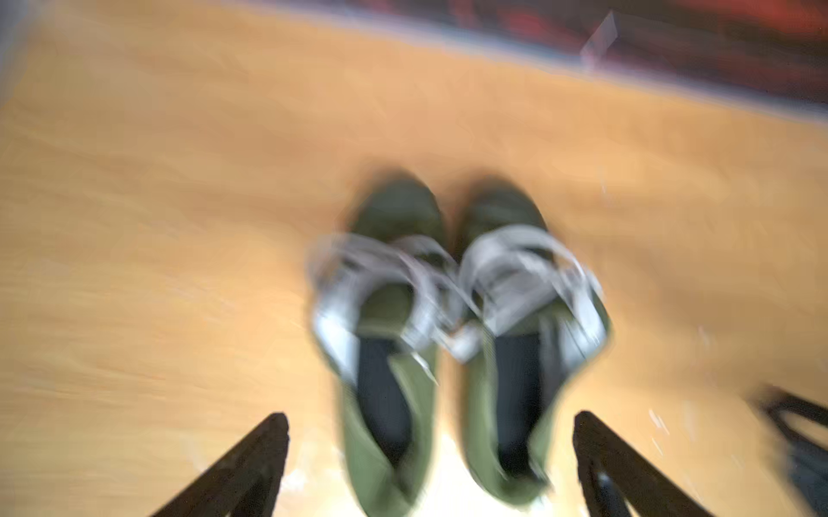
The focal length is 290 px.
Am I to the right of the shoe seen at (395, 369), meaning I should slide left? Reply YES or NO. YES
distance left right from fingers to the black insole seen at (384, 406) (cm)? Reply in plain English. With respect to the gripper tips, the lateral displacement of the black insole seen at (384, 406) is 2.9 centimeters left.
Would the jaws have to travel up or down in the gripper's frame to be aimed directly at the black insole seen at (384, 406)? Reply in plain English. To aim directly at the black insole seen at (384, 406), the end effector must shift, in its own frame, down.
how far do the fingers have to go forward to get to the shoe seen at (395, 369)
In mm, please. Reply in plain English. The remaining forward travel before the fingers are even with the shoe seen at (395, 369) is 102 millimeters.
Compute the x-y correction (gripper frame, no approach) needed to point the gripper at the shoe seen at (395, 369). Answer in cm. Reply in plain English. To line the gripper up with the shoe seen at (395, 369) in its own frame, it should move 2.1 centimeters left and 8.3 centimeters down.
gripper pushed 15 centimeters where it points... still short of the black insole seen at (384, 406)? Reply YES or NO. NO
